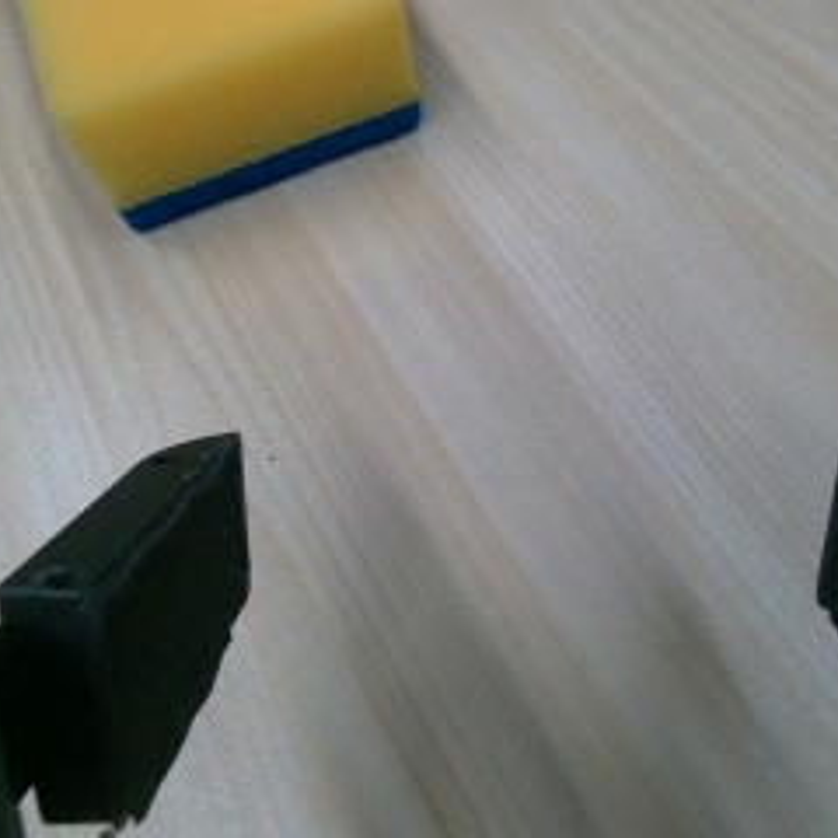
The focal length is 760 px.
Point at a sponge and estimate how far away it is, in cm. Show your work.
Pixel: (211, 96)
Edge pixels: (54, 115), (417, 115)
Size in pixels = 417 - 54 = 363 px
True size ≈ 7.2 cm
Distance from the camera = focal length · true size / size in pixels = 760 · 7.2 / 363 = 15.1 cm
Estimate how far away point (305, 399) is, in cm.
15.0
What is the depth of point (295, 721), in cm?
12.9
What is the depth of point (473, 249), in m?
0.161
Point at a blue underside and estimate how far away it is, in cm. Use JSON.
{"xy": [371, 130], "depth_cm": 16.7}
